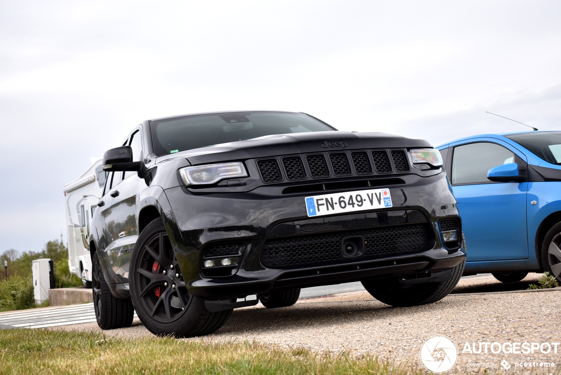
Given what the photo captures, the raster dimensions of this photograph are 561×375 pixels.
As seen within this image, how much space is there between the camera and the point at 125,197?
5215 mm

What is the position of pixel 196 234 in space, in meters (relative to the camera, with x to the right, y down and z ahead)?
(-0.52, 0.29, 3.75)

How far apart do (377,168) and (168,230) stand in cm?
145

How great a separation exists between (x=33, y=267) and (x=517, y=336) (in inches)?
840

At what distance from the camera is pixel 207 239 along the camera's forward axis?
3.73 meters

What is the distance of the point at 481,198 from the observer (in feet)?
20.6

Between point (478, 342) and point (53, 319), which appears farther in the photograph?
point (53, 319)

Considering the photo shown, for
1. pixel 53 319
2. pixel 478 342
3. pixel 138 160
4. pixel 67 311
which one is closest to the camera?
pixel 478 342

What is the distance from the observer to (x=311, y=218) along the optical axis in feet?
12.4

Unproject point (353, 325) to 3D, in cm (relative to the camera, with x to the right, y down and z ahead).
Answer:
(47, 90, 395)

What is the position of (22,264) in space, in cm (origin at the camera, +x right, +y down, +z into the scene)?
(-2272, 676, 5350)

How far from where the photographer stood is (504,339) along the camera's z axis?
9.48 ft

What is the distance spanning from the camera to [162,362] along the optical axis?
112 inches

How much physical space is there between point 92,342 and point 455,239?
8.66 ft

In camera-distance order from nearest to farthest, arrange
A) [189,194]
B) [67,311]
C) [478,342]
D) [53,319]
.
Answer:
[478,342] → [189,194] → [53,319] → [67,311]

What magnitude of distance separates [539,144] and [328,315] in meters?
3.00

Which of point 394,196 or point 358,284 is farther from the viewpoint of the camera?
point 358,284

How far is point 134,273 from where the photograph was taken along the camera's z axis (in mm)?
4445

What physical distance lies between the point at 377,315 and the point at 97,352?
1990 mm

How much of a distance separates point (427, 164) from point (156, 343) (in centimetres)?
224

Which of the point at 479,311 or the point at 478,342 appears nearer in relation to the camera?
the point at 478,342

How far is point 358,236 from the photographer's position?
3936 mm

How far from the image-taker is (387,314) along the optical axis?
4.39 m
